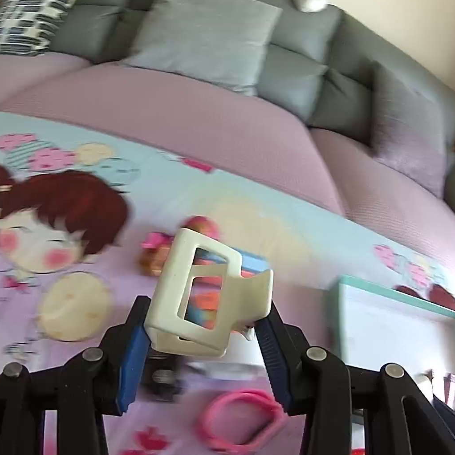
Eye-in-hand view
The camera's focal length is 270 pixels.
Q1. Distance of the white frame-shaped clip from the lens?
A1. 4.5 in

Q2. Give your best guess for how wide the white frame-shaped clip is.
A2. 1.7 in

